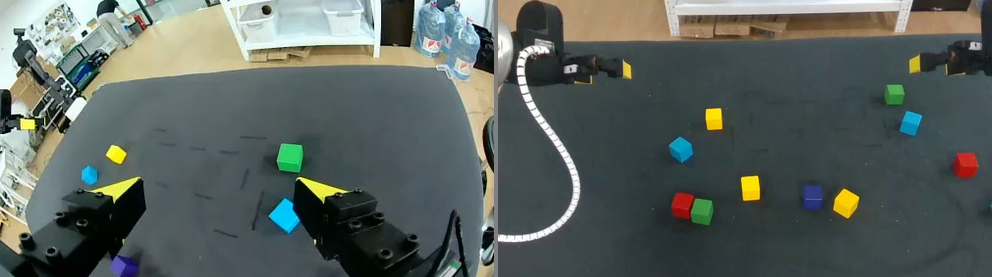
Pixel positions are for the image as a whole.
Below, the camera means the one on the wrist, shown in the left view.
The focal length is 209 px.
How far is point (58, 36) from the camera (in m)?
2.692
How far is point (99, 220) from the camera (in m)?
0.060
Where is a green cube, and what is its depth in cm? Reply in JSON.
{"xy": [290, 156], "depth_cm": 26.1}
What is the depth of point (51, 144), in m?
2.256
